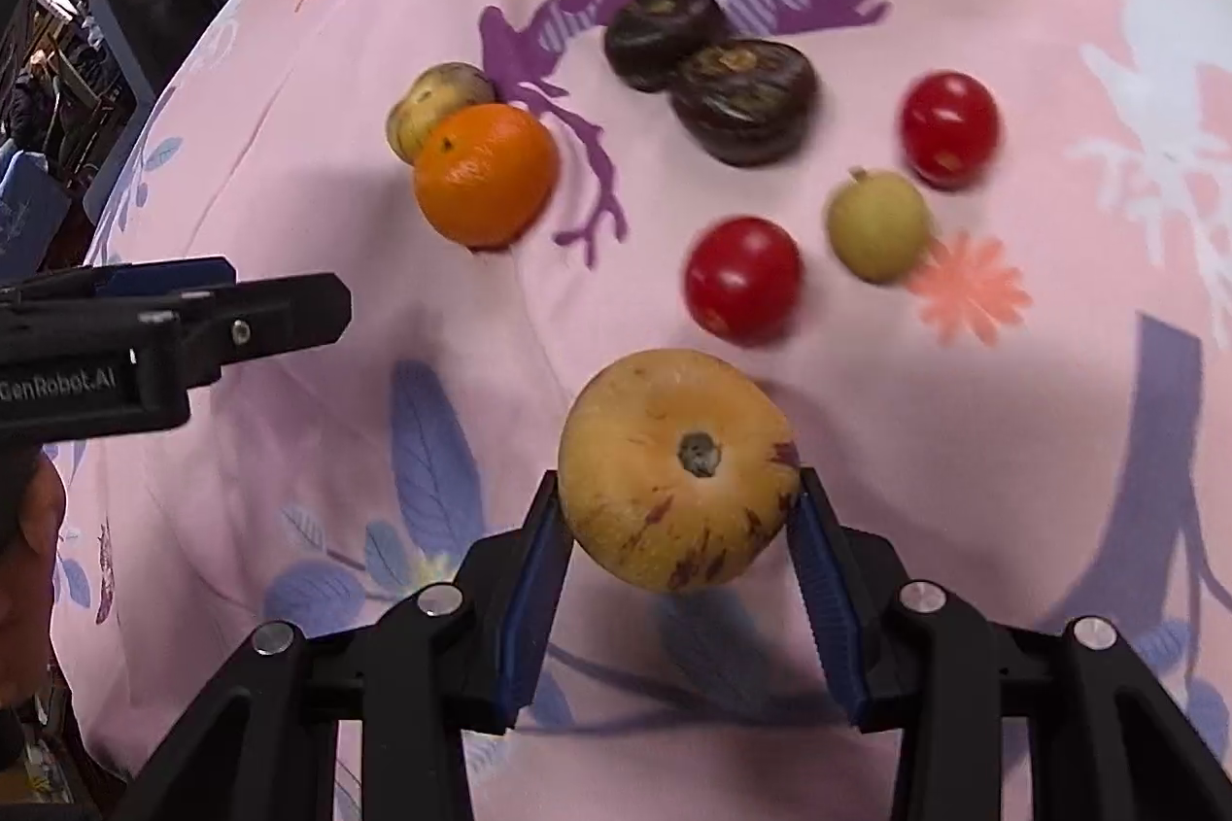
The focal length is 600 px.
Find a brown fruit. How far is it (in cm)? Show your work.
Location: (678, 464)
Opposite edges: (581, 393), (765, 547)
Span in the image = sqrt((765 - 581)**2 + (547 - 393)**2) = 240 px
Physical span ~ 4.5 cm
Depth = focal length * physical span / span in the image = 600 * 4.5 / 240 = 11.2 cm
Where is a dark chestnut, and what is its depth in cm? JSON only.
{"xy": [667, 21], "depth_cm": 17.2}
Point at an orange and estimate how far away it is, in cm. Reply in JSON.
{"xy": [484, 175], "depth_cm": 15.8}
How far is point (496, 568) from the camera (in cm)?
8.4
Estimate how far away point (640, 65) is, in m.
0.176
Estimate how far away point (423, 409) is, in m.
0.173
